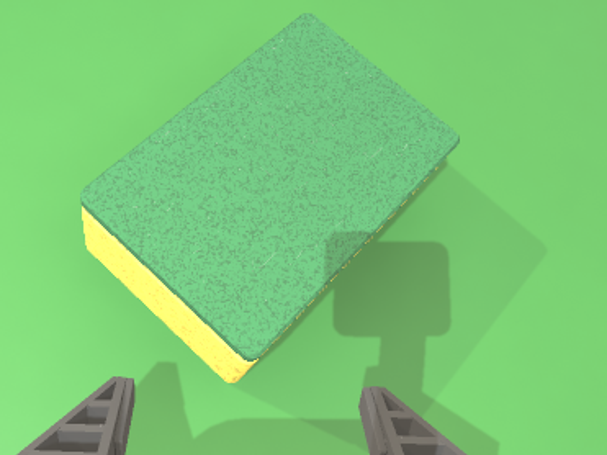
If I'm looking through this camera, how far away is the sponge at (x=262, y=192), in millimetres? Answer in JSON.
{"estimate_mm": 191}

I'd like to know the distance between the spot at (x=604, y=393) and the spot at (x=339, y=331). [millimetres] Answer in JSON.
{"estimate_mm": 102}

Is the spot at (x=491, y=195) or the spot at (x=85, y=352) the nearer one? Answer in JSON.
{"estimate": "spot at (x=85, y=352)"}

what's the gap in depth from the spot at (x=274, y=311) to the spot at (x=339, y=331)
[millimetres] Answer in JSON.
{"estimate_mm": 45}

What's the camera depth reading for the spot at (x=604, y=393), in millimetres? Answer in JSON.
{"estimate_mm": 238}

